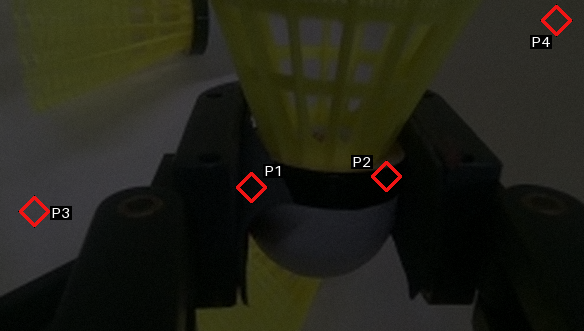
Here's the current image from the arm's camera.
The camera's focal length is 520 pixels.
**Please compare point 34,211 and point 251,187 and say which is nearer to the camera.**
point 251,187

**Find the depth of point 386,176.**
0.095 meters

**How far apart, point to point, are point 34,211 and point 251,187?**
0.142 meters

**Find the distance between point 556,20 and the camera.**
0.234 meters

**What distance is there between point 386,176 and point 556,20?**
0.187 meters

